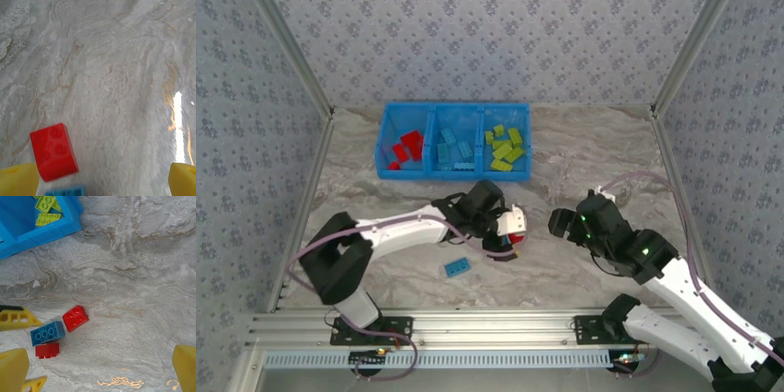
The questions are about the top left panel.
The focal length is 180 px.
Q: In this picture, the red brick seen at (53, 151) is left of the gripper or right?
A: left
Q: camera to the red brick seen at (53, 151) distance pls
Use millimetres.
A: 159 millimeters
